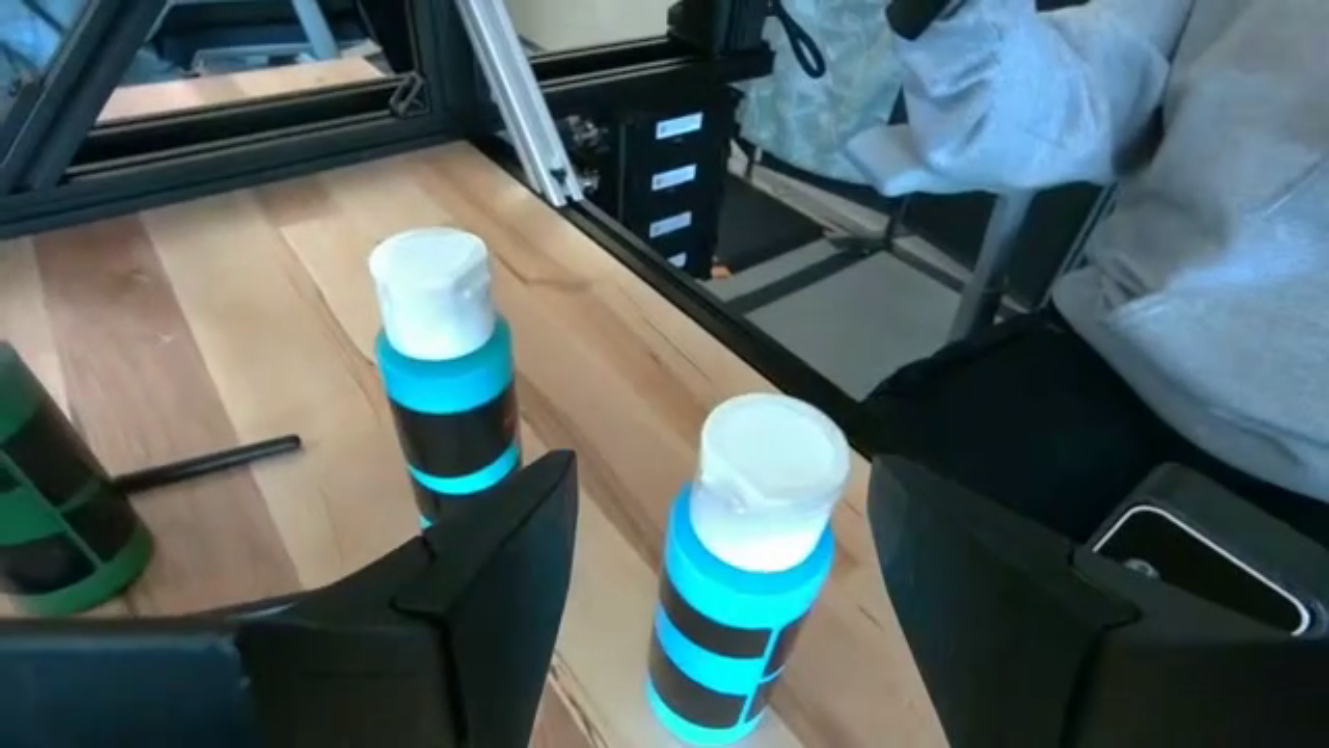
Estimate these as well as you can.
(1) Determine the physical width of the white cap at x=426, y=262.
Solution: 1.0 inches
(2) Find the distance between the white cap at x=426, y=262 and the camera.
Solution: 6.1 inches
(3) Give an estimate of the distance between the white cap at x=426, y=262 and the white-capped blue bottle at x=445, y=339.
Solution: 0.7 inches
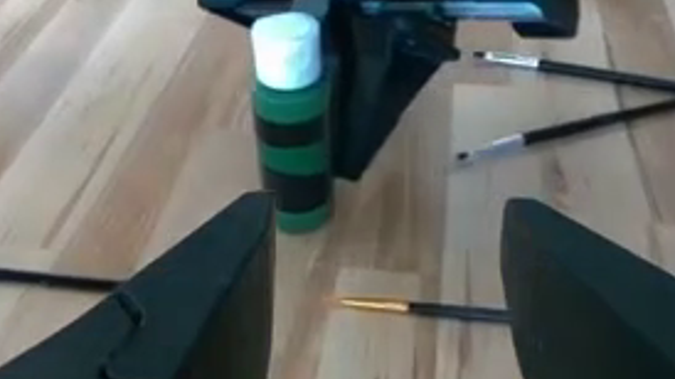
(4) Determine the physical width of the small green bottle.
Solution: 1.1 inches
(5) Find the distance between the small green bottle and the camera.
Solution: 12.7 inches
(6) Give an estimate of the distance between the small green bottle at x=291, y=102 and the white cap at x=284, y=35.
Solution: 1.1 inches
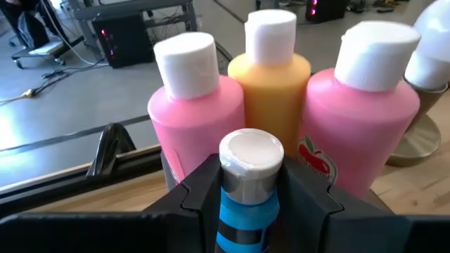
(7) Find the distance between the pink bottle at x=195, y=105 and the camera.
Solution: 4.2 inches
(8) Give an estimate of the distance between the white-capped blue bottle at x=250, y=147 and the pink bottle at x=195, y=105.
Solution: 1.3 inches
